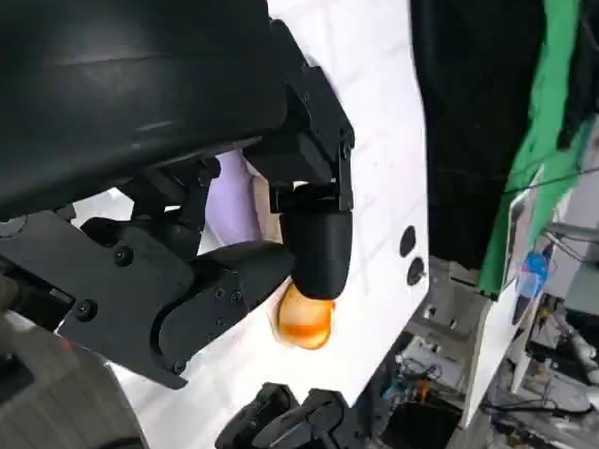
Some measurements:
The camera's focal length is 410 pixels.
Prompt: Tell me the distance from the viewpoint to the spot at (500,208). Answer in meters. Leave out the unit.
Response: 0.897

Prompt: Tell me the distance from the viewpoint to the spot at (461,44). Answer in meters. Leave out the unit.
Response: 0.763

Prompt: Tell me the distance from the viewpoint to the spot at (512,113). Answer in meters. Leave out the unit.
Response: 0.788

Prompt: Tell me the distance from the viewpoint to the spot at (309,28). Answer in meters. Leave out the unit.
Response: 0.399

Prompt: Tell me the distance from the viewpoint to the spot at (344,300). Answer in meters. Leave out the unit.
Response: 0.576

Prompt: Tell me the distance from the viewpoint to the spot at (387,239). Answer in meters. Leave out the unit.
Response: 0.638

